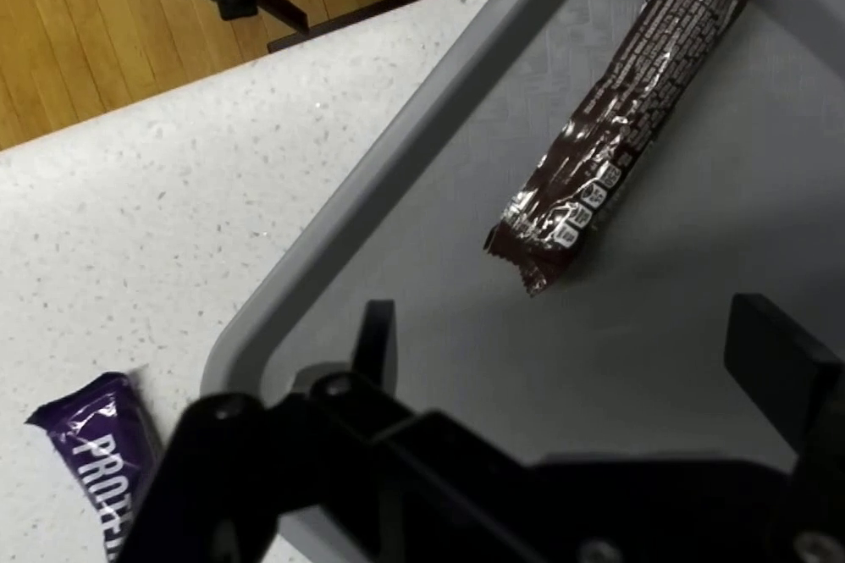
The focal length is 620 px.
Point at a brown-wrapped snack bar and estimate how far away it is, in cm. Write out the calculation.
Location: (618, 126)
Edges: (588, 93), (655, 138)
Size in pixels = sqrt((655 - 588)**2 + (138 - 93)**2) = 81 px
Real size ~ 2.8 cm
Distance from the camera = focal length * real size / size in pixels = 620 * 2.8 / 81 = 21.4 cm
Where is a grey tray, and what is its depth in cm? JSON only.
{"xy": [398, 174], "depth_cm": 24.3}
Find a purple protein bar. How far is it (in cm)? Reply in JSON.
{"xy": [101, 454], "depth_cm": 26.9}
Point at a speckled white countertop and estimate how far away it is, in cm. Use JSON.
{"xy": [111, 258], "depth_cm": 27.6}
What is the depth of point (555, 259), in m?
0.226
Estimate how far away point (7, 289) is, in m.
0.284
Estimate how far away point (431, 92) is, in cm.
23.1
